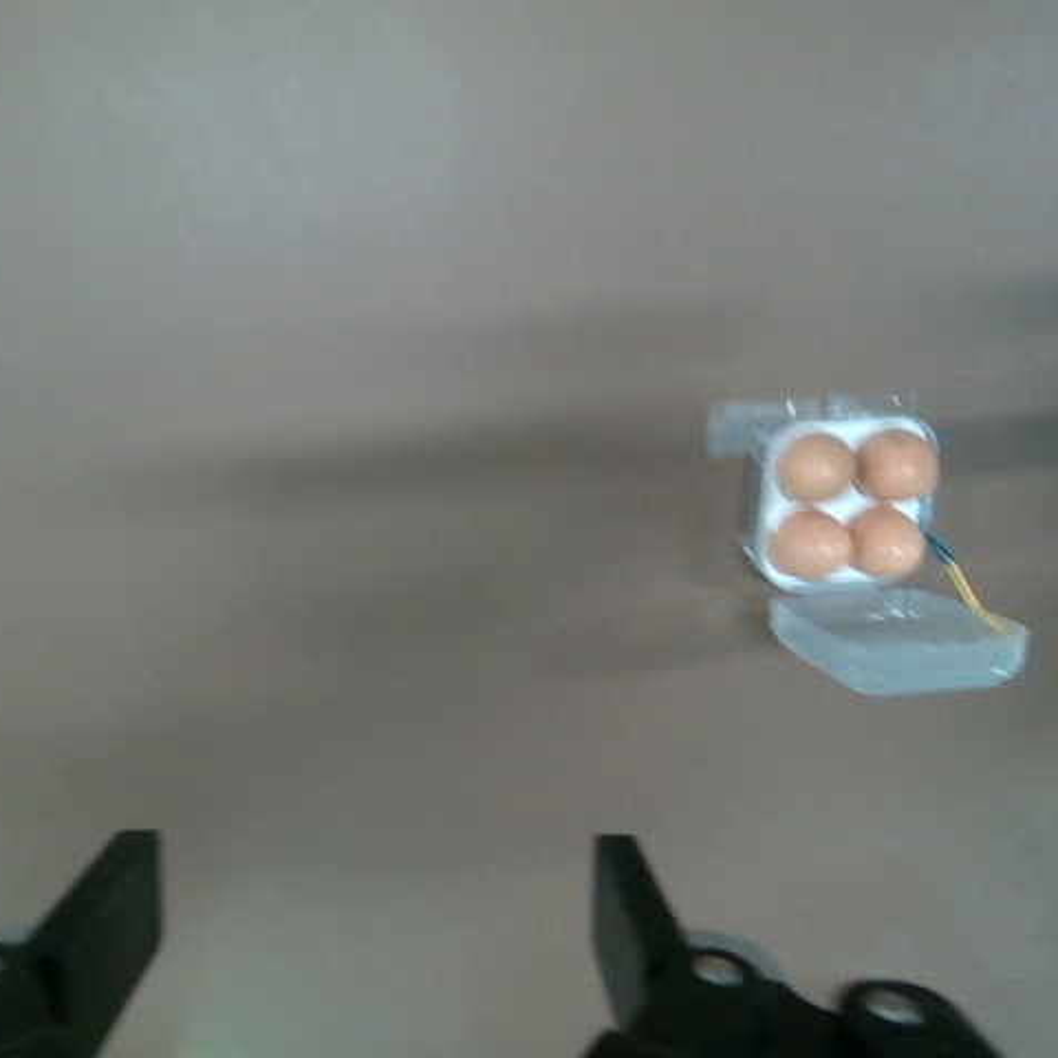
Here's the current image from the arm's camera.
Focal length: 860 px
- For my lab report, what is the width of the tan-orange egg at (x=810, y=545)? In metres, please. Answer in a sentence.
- For the tan-orange egg at (x=810, y=545), the width is 0.044m.
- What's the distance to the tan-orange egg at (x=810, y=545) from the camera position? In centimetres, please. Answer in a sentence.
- The tan-orange egg at (x=810, y=545) is at a depth of 48.4cm.
